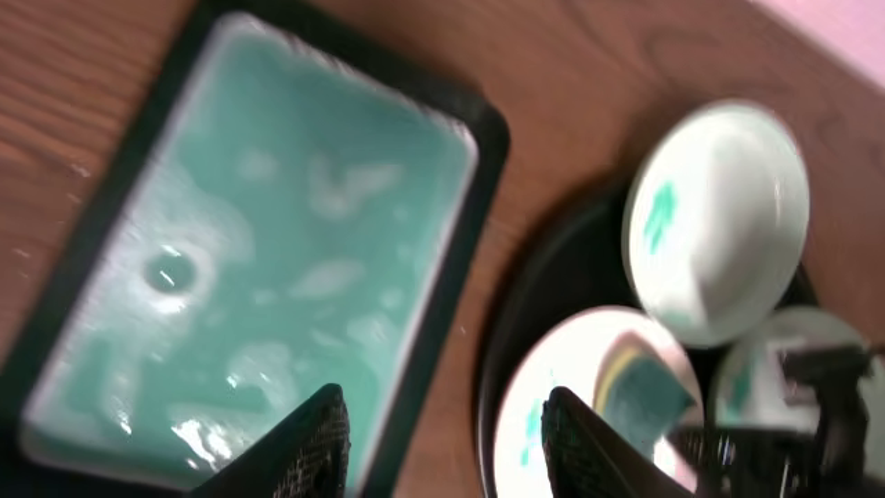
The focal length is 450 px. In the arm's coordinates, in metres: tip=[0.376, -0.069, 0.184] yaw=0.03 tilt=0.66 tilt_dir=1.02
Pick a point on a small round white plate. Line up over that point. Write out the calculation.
Small round white plate: at (716, 201)
Where the gripper would land: (321, 329)
Error right in the picture ≈ 0.303 m
Error up in the picture ≈ 0.096 m
Picture right, in the arm's axes = (cos(yaw), sin(yaw)) = (cos(0.03), sin(0.03)) = (1.000, 0.030)
Picture up, in the arm's axes = (-sin(yaw), cos(yaw)) = (-0.030, 1.000)
Move = error right × picture right + error up × picture up = 0.303 × (1.000, 0.030) + 0.096 × (-0.030, 1.000) = (0.300, 0.105) m
Target = tip + move = (0.376, -0.069) + (0.300, 0.105) = (0.676, 0.036) m
Distance to move = √(0.300² + 0.105²) = 0.318 m
Lined up before moving (within 0.02 m)? 0.318 ≥ 0.02, so no
